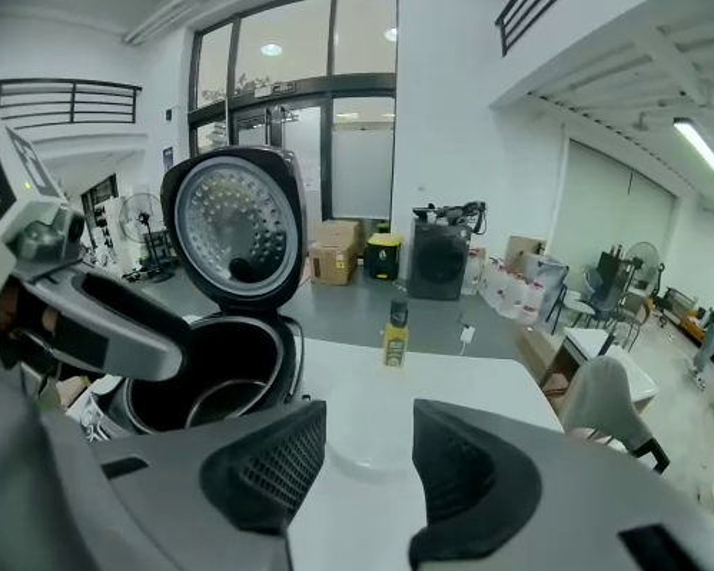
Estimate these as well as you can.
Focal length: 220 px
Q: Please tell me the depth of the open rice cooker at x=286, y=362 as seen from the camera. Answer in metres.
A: 0.28
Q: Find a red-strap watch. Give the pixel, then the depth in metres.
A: No red-strap watch in view
